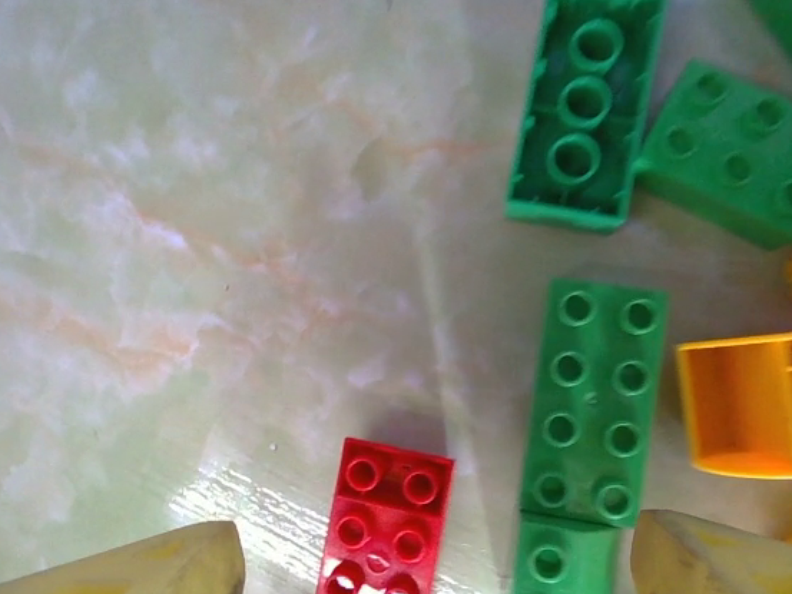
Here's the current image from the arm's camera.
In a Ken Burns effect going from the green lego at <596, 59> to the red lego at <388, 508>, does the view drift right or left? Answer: left
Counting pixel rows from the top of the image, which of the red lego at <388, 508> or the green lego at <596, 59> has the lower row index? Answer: the green lego
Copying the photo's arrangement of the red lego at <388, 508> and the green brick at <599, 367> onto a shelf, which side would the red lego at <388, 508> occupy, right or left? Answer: left
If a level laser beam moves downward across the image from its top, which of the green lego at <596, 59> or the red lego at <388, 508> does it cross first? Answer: the green lego
